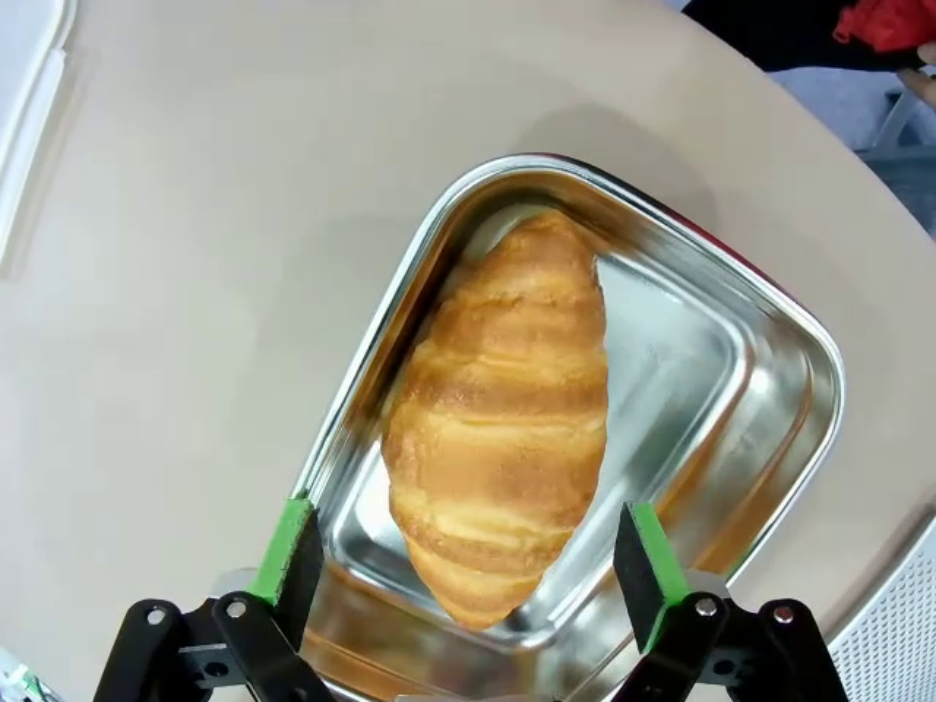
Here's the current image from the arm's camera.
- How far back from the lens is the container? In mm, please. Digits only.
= 160
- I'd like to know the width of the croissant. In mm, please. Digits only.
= 67
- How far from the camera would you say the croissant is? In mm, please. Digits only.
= 140
